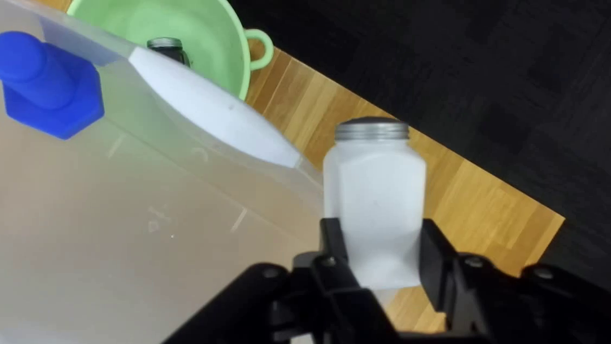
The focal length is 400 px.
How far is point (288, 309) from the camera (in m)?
0.12
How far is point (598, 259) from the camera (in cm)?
143.3
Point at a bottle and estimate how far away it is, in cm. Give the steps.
Position in the image: (374, 169)
Edge pixels: (324, 203), (423, 203)
Span in pixels = 423 − 324 = 99 px
True span ≈ 4.0 cm
Distance = focal length × true span / span in pixels = 400 × 4.0 / 99 = 16.2 cm
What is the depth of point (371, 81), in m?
1.20
